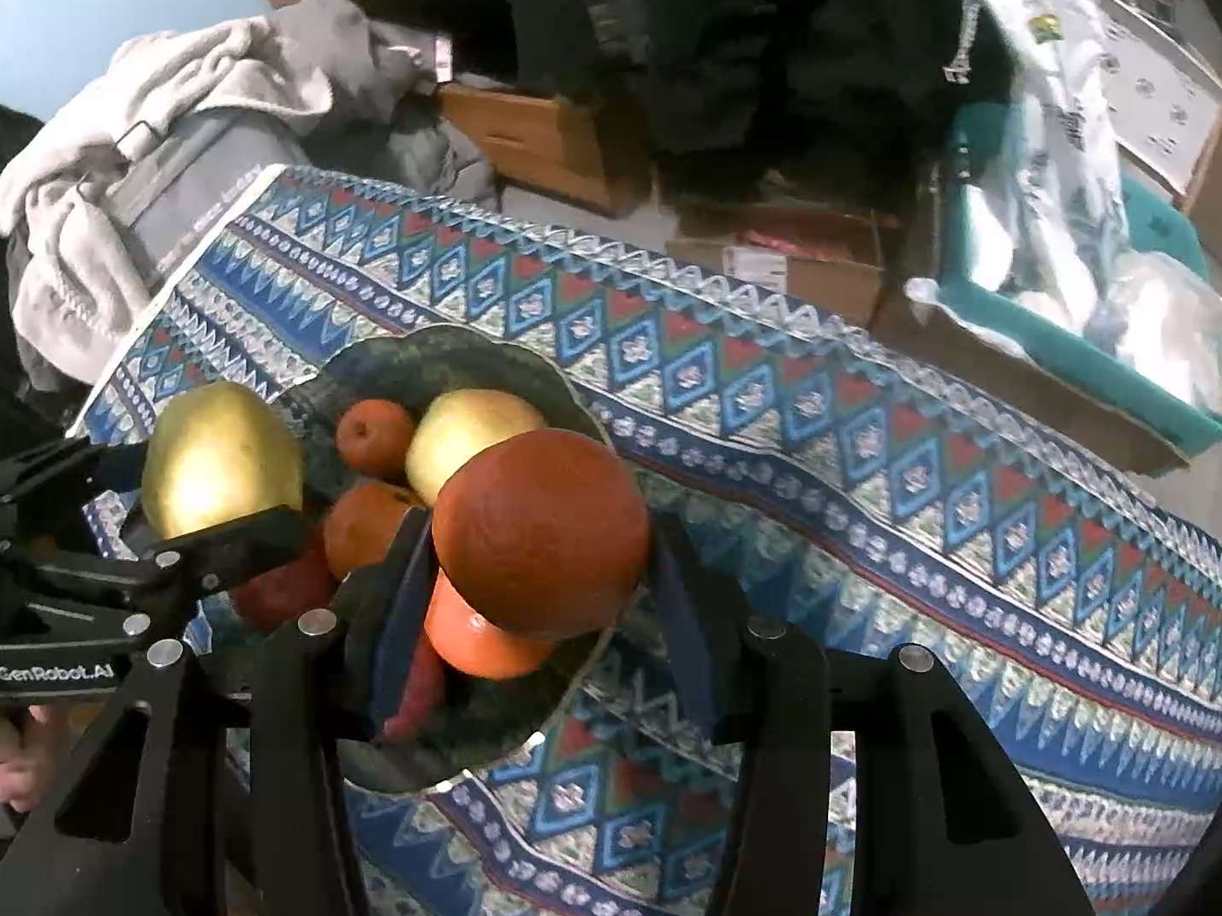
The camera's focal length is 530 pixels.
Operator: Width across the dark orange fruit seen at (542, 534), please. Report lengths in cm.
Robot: 4 cm
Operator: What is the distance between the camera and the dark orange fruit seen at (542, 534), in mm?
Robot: 97 mm
